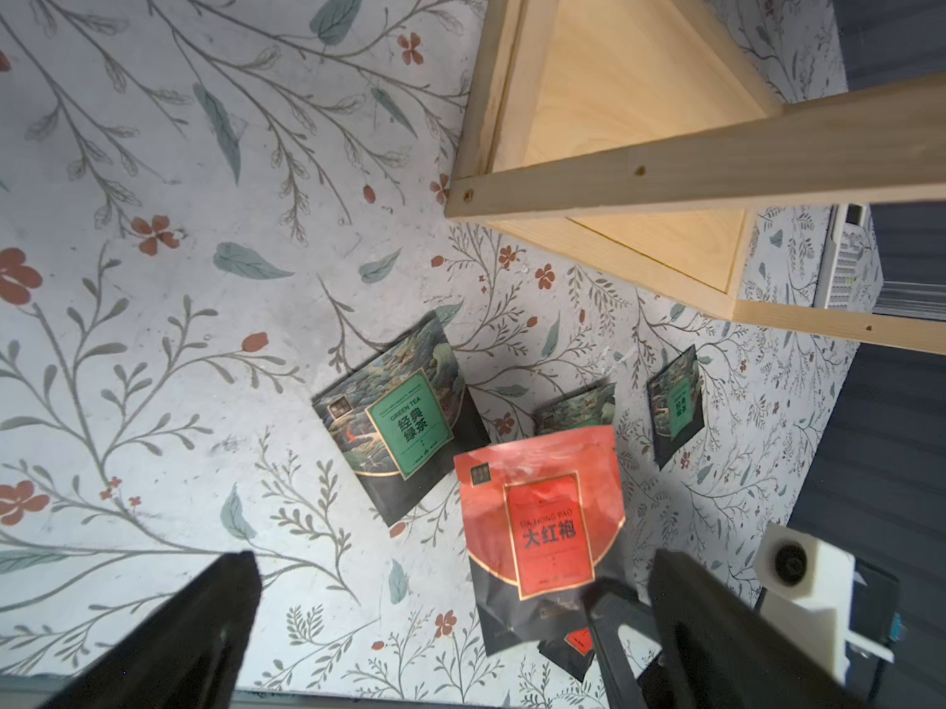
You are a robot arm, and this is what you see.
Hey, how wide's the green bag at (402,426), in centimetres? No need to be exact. 8
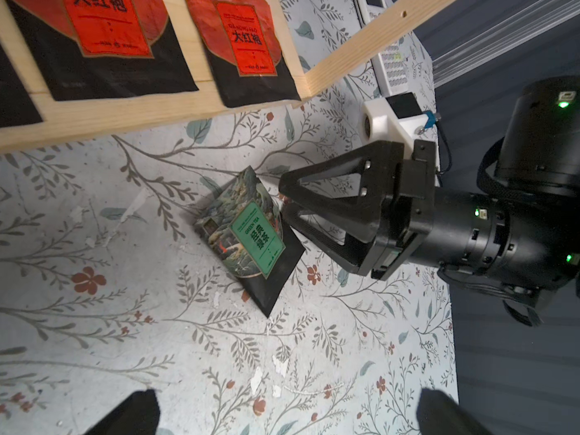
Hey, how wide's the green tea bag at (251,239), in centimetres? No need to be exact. 9
